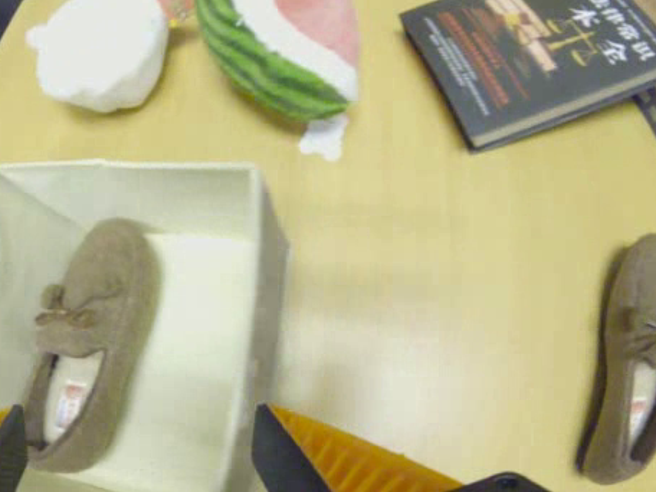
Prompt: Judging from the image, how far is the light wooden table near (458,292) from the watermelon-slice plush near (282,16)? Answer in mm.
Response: 296 millimetres

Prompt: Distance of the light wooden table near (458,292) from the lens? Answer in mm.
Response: 386 millimetres

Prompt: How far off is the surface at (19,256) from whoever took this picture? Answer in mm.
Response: 283 millimetres

